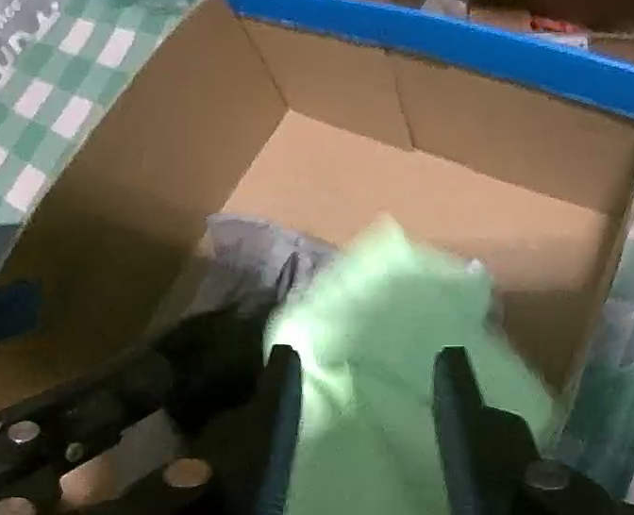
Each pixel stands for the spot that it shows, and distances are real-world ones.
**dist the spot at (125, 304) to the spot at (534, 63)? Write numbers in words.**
Two hundred forty millimetres.

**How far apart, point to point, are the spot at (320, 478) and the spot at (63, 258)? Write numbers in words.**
One hundred sixty-one millimetres.

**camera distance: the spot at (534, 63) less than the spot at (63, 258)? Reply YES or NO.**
YES.

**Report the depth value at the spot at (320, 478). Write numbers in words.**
One hundred ninety-three millimetres.

